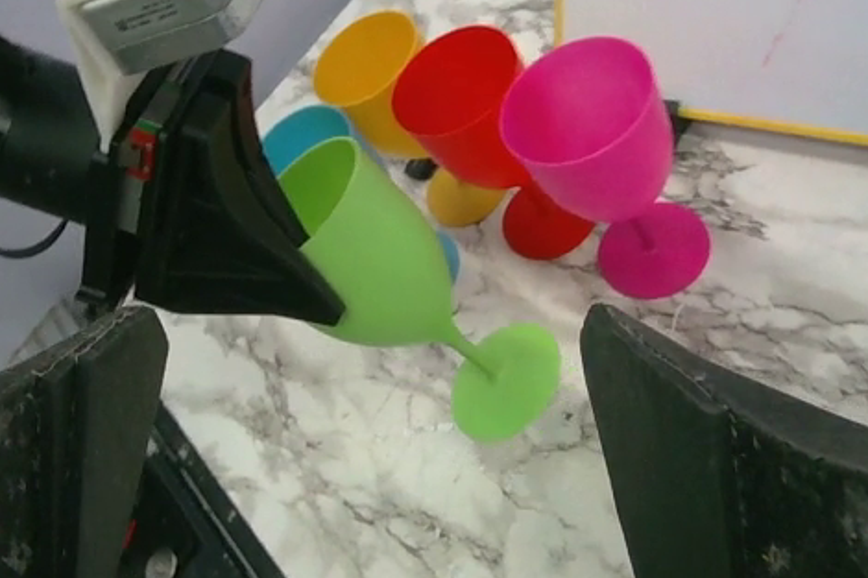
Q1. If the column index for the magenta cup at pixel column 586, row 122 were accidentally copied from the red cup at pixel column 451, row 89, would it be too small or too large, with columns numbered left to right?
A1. Too small

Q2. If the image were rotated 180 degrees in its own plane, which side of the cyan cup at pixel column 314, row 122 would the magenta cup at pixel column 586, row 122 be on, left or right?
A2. Left

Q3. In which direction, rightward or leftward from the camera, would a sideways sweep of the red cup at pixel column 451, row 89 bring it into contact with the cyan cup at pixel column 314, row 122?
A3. Leftward

